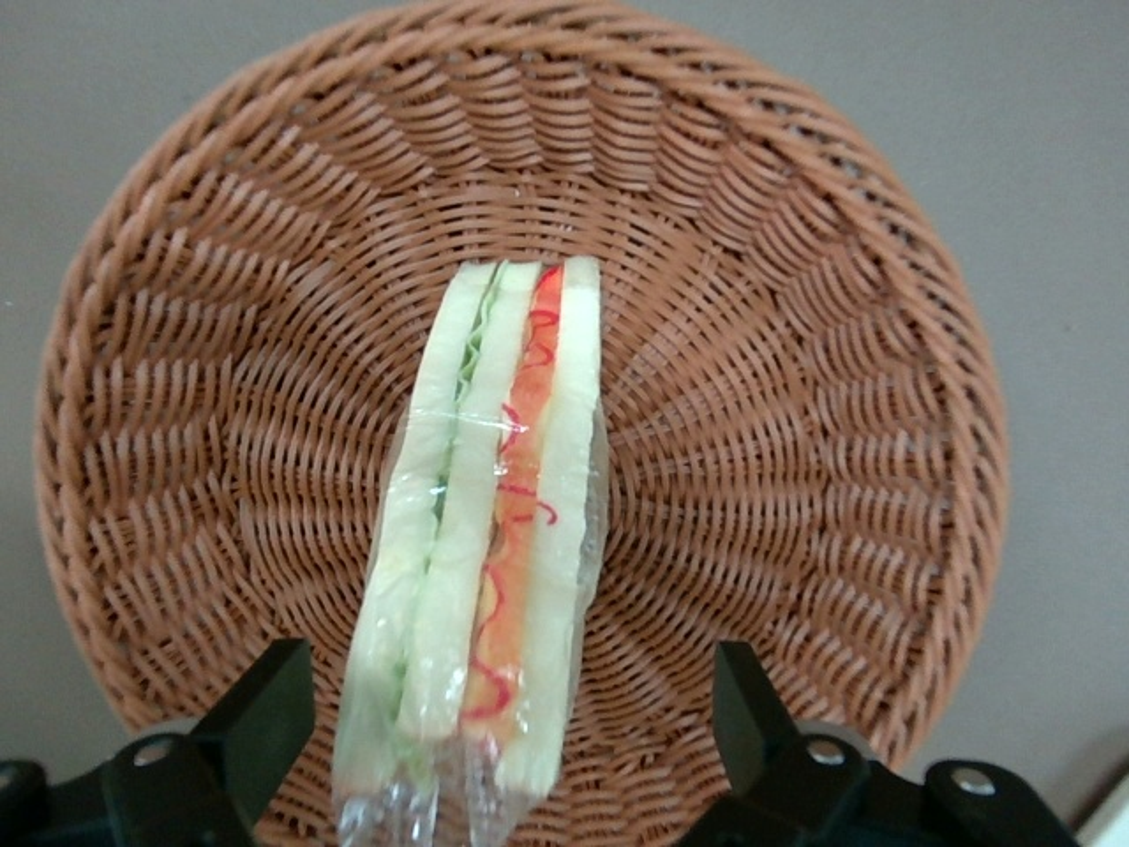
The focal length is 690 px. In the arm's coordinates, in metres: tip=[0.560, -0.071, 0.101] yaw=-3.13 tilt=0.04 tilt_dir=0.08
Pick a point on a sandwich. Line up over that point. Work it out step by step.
Sandwich: pixel (485, 549)
Where the gripper would land: (518, 651)
Gap right in the picture ≈ -0.007 m
Gap up in the picture ≈ 0.026 m
Picture right, in the arm's axes = (cos(yaw), sin(yaw)) = (cos(-3.13), sin(-3.13)) = (-1.000, -0.012)
Picture up, in the arm's axes = (-sin(yaw), cos(yaw)) = (0.012, -1.000)
Move = gap right · picture right + gap up · picture up = -0.007 · (-1.000, -0.012) + 0.026 · (0.012, -1.000) = (0.007, -0.026) m
Goal = tip + move = (0.560, -0.071) + (0.007, -0.026) = (0.567, -0.097) m
Length of the move = √(0.007² + (-0.026)²) = 0.027 m
Lined up to begin with (within 0.02 m)? 0.027 ≥ 0.02, so no
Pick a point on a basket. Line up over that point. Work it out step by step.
Basket: pixel (831, 387)
Where the gripper would land: (518, 651)
Gap right in the picture ≈ 0.099 m
Gap up in the picture ≈ 0.055 m
Picture right, in the arm's axes = (cos(yaw), sin(yaw)) = (cos(-3.13), sin(-3.13)) = (-1.000, -0.012)
Picture up, in the arm's axes = (-sin(yaw), cos(yaw)) = (0.012, -1.000)
Move = gap right · picture right + gap up · picture up = 0.099 · (-1.000, -0.012) + 0.055 · (0.012, -1.000) = (-0.098, -0.056) m
Goal = tip + move = (0.560, -0.071) + (-0.098, -0.056) = (0.462, -0.127) m
Length of the move = √((-0.098)² + (-0.056)²) = 0.113 m
Lined up to begin with (within 0.02 m)? 0.113 ≥ 0.02, so no
